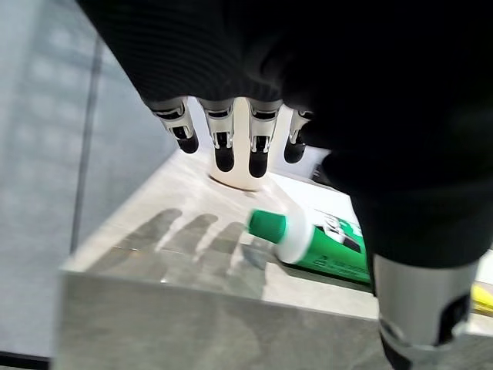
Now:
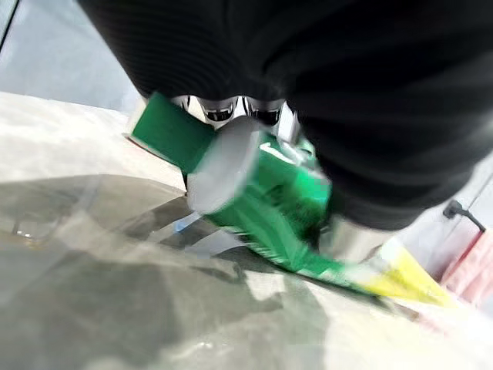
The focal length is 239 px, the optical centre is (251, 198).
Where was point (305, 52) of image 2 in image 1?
on the gripper
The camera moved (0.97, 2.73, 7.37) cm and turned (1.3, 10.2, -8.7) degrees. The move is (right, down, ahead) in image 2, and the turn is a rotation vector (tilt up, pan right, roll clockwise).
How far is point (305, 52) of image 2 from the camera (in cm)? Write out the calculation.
In image 1: it moves with the camera, so can't triangulate
Estimated depth ≈ 5.1 cm
